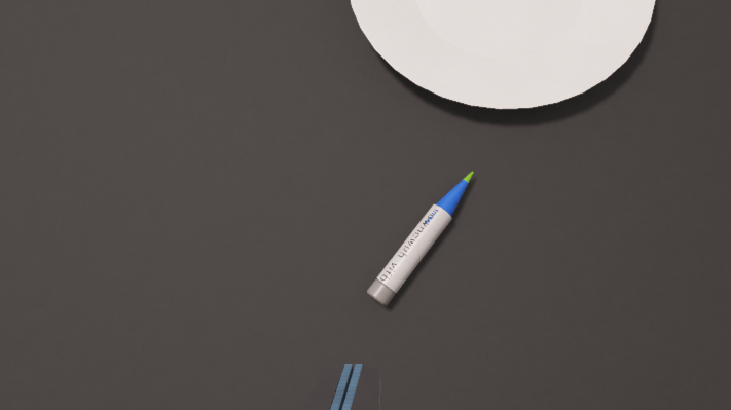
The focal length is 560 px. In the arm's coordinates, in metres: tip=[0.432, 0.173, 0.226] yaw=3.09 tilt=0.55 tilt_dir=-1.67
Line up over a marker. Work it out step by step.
Marker: at (416, 246)
Going straight down, the gripper lands at: (392, 367)
Offset right in the image: about 0.013 m
Offset up in the image: about 0.073 m
Image right, in the arm's axes = (cos(yaw), sin(yaw)) = (cos(3.09), sin(3.09)) = (-0.999, 0.052)
Image up, in the arm's axes = (-sin(yaw), cos(yaw)) = (-0.052, -0.999)
Move = offset right * image right + offset up * image up = 0.013 * (-0.999, 0.052) + 0.073 * (-0.052, -0.999) = (-0.017, -0.072) m
Goal = tip + move = (0.432, 0.173) + (-0.017, -0.072) = (0.415, 0.101) m
Length of the move = sqrt((-0.017)^2 + (-0.072)^2) = 0.074 m
Lined up before moving (within 0.02 m)? 0.074 >= 0.02, so no
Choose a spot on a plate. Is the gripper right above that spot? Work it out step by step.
Plate: at (503, 10)
Going straight down, the gripper lands at: (392, 367)
Offset right in the image: about 0.073 m
Offset up in the image: about 0.253 m
Image right, in the arm's axes = (cos(yaw), sin(yaw)) = (cos(3.09), sin(3.09)) = (-0.999, 0.052)
Image up, in the arm's axes = (-sin(yaw), cos(yaw)) = (-0.052, -0.999)
Move = offset right * image right + offset up * image up = 0.073 * (-0.999, 0.052) + 0.253 * (-0.052, -0.999) = (-0.086, -0.249) m
Goal = tip + move = (0.432, 0.173) + (-0.086, -0.249) = (0.346, -0.076) m
Length of the move = sqrt((-0.086)^2 + (-0.249)^2) = 0.263 m
Lined up (within 0.02 m)? 0.263 >= 0.02, so no
